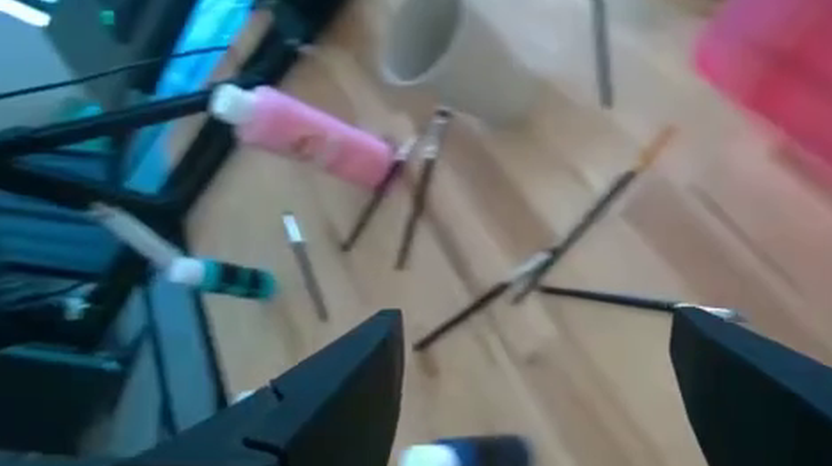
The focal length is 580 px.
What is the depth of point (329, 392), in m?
0.070
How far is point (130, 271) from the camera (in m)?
0.831
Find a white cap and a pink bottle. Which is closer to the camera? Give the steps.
White cap: at (430, 461), depth ≈ 33.0 cm
Pink bottle: at (279, 124), depth ≈ 46.2 cm
Comparison: 33.0 < 46.2
Closer to the camera: white cap
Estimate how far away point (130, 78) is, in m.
0.886
